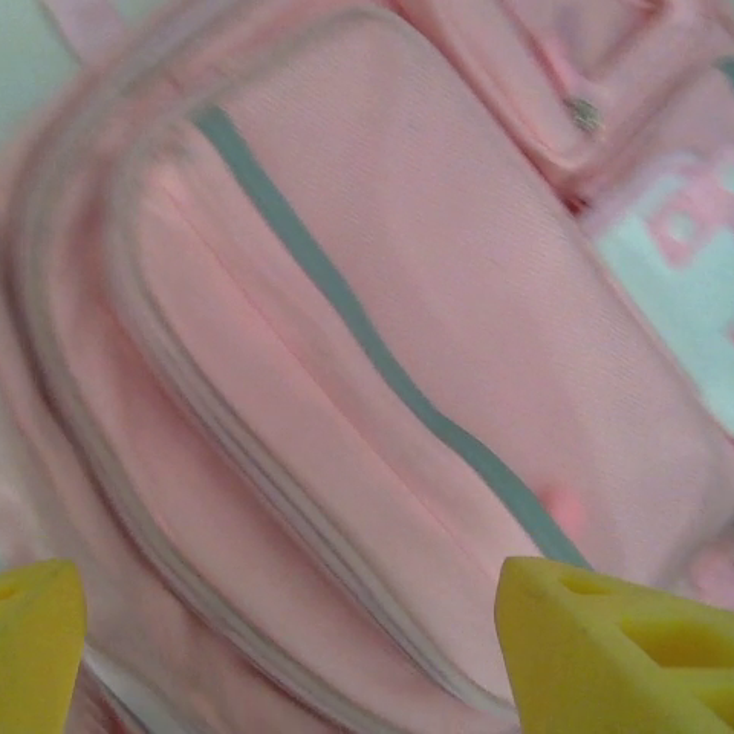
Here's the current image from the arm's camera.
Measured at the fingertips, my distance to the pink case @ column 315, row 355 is 9.9 centimeters.
